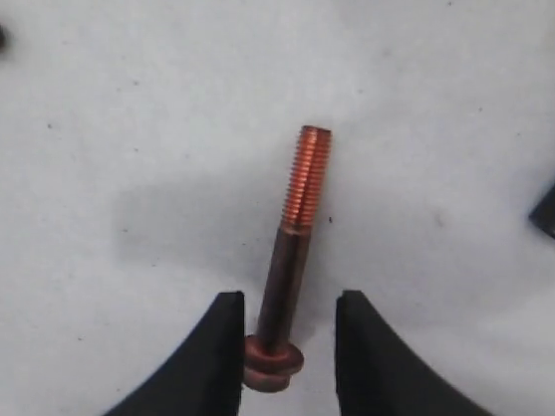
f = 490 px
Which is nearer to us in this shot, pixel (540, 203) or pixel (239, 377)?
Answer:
Pixel (239, 377).
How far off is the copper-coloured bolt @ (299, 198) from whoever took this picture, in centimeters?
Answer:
13.5 centimetres.
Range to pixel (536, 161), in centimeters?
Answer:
14.7 centimetres.
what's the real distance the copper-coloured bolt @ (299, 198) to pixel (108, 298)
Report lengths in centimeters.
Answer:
6.8 centimetres.
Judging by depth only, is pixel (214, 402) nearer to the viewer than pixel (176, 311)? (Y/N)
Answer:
Y.
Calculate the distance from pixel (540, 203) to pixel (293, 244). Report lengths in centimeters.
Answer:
7.7 centimetres.
